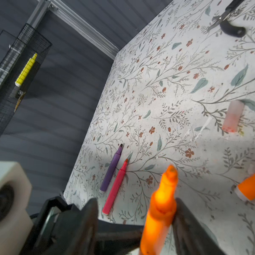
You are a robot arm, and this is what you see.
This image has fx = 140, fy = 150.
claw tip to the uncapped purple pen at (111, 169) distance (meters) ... 0.279
